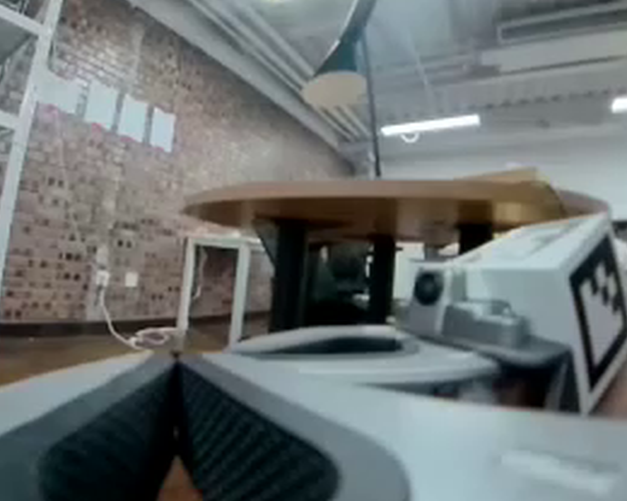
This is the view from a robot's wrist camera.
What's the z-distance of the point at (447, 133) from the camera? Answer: 582.2 centimetres
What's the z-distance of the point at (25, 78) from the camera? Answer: 133.1 centimetres
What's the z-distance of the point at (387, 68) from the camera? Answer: 432.5 centimetres
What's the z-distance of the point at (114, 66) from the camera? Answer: 188.8 centimetres
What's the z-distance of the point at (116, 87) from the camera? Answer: 192.7 centimetres
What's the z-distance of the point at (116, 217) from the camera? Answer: 202.6 centimetres
